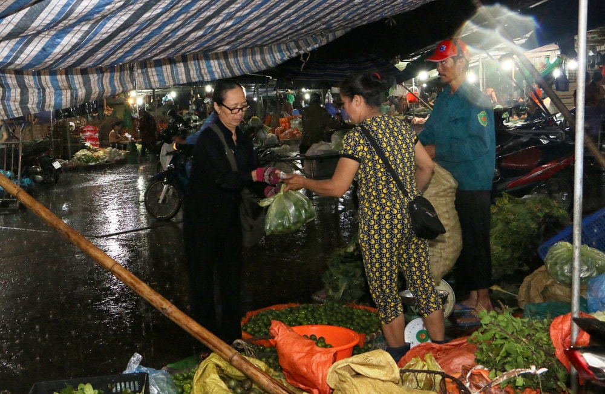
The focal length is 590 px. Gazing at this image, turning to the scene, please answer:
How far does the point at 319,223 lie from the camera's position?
928 centimetres

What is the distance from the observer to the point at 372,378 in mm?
2662

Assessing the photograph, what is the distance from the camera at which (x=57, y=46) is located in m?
2.91

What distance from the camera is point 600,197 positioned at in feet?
32.9

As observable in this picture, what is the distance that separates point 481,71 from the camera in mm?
23922

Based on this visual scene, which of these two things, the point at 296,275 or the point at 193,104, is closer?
the point at 296,275

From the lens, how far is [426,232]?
3.60m

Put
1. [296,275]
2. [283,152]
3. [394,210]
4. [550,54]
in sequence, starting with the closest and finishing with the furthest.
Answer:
[394,210], [296,275], [283,152], [550,54]

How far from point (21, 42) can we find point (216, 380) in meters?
1.88

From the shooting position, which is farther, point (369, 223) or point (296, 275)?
point (296, 275)

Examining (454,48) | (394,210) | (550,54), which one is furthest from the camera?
(550,54)

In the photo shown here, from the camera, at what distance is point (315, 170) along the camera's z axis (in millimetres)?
9523

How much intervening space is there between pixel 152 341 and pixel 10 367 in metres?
1.10

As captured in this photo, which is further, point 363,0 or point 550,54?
point 550,54

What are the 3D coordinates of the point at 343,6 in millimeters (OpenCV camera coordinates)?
(273, -1254, 3850)

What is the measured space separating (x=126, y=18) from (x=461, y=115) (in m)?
2.85

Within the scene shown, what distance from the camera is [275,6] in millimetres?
3324

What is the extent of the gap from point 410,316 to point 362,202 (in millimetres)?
1381

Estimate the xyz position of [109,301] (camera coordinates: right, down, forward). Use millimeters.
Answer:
(-2038, 1097, 6168)

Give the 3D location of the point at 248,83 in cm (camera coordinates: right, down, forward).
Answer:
(-128, -267, 1380)

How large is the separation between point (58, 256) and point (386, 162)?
6.08m

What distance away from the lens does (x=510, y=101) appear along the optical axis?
74.6ft

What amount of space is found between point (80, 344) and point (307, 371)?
279 cm
